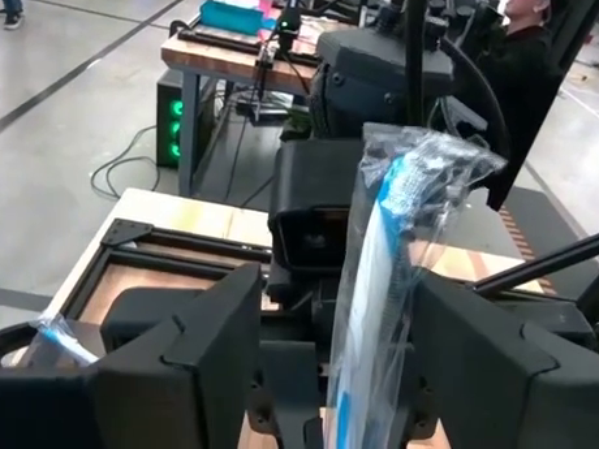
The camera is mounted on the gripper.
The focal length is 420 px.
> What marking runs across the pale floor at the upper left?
A dark straight line
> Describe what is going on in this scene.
A black gripper is at the front of the view, with a blue and white item in clear plastic wrapping, which looks like a toothbrush, between its jaws. Behind it are a wooden tabletop with black rails, other dark equipment and a second workbench. A black computer case with green lights stands on the pale floor near that bench.
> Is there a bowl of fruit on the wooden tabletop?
No, there is no bowl of fruit on the tabletop.
> Side offset from my fingertips to the toothbrush @ [382, 241]? (Unit: m) Reply in plain English.
Looks like 0.009 m to the right.
